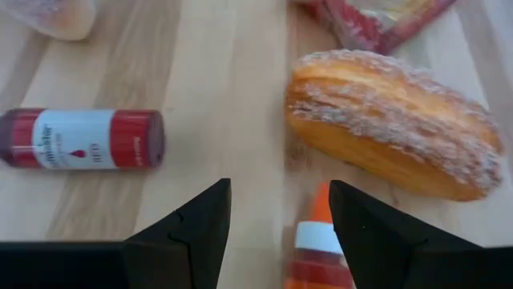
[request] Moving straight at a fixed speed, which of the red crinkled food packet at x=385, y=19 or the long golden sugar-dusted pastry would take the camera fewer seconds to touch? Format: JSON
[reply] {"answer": "the long golden sugar-dusted pastry"}
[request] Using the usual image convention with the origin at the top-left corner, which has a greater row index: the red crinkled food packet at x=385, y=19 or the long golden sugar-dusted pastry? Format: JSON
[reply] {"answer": "the long golden sugar-dusted pastry"}
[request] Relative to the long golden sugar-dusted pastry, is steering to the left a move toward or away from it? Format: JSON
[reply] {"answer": "away from"}
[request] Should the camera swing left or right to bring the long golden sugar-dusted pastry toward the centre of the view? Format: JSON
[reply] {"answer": "right"}
